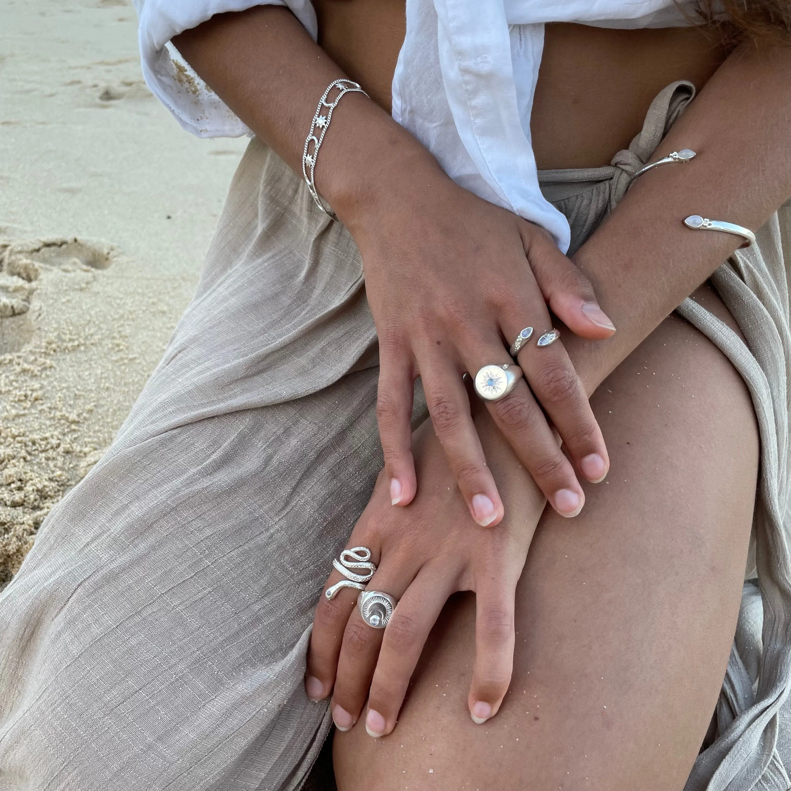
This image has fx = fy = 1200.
**How wide must the gripper open to fit around the silver snake ring at (350, 575)? Use a full sentence.**
A grasp on the silver snake ring at (350, 575) requires a jaw opening of about 1.7 centimetres.

**Along whichever side is longest, how long is the silver snake ring at (350, 575)? Use a full sentence.**
In real life, the silver snake ring at (350, 575) is about 2.7 centimetres long.

**What's the distance to the silver snake ring at (350, 575) from the camera position? Use a full sentence.**
Relative to the camera, the silver snake ring at (350, 575) sits at a depth of 49.1 centimetres.

